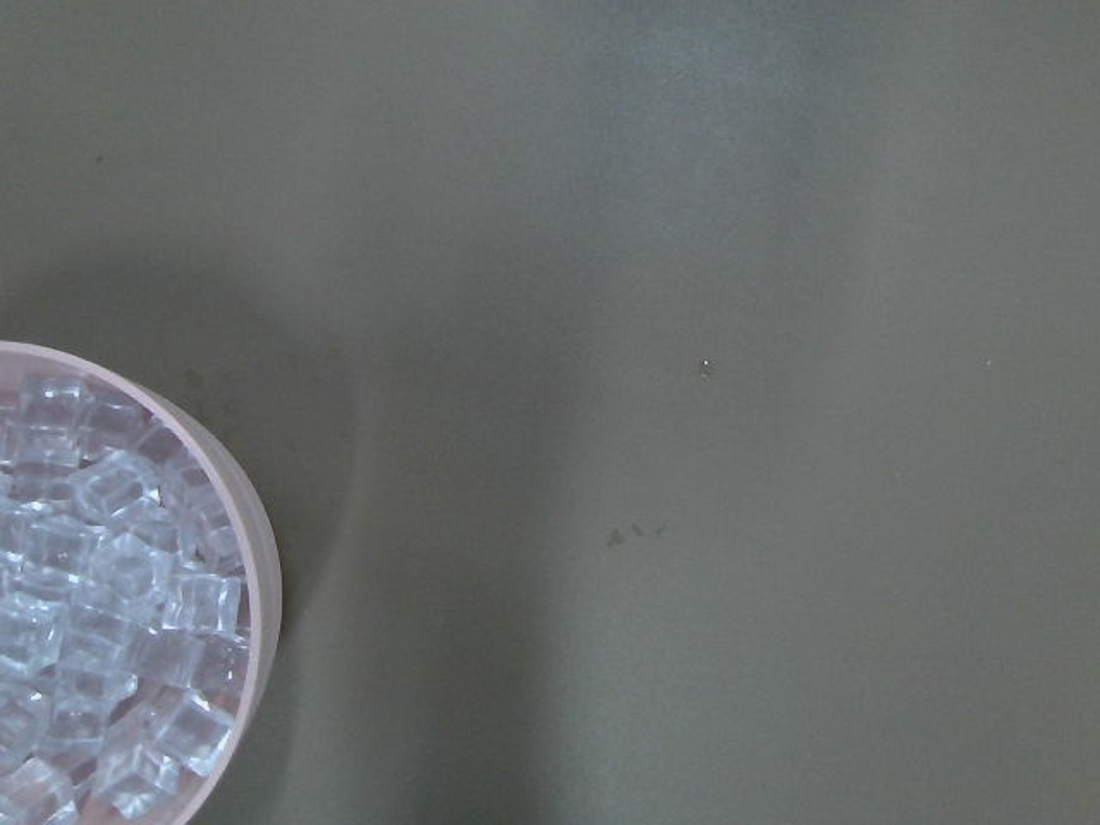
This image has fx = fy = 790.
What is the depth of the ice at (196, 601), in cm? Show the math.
True size ~ 2.7 cm
Opposite edges: (167, 598), (237, 607)
Size in pixels = sqrt((237 - 167)**2 + (607 - 598)**2) = 71 px
Depth = focal length * true size / size in pixels = 790 * 2.7 / 71 = 30.0 cm
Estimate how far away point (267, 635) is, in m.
0.292
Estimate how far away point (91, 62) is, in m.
0.380
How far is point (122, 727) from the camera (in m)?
0.312
